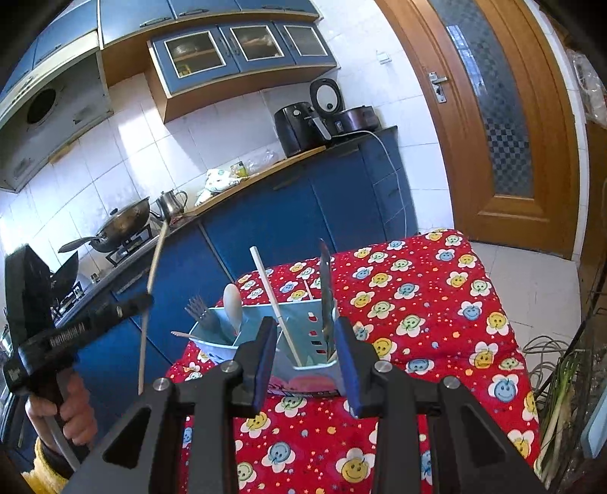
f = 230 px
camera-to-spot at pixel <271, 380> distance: 0.240 m
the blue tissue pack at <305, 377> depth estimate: can't see any blue tissue pack
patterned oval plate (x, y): not in view
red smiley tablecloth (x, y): <417, 304>
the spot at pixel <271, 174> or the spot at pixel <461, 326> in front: the spot at pixel <461, 326>
